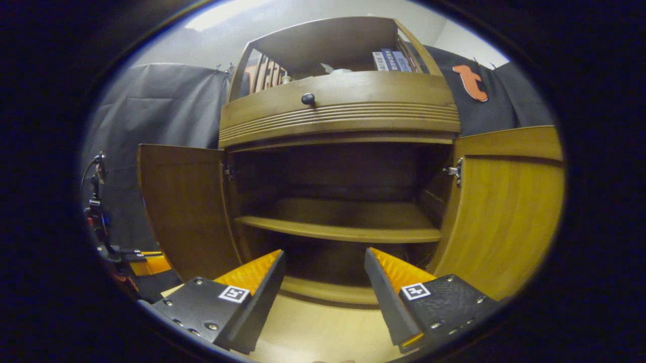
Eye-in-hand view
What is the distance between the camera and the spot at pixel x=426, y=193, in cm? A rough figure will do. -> It's roughly 36 centimeters from the lens.
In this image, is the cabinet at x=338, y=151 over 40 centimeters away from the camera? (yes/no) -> yes
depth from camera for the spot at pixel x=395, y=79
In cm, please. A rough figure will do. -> 20 centimeters.
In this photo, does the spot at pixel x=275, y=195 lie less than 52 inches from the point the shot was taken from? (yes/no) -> yes
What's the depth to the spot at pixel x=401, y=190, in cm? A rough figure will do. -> 52 centimeters or so.
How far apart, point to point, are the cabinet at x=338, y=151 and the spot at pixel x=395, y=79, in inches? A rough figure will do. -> It comes to 15 inches.
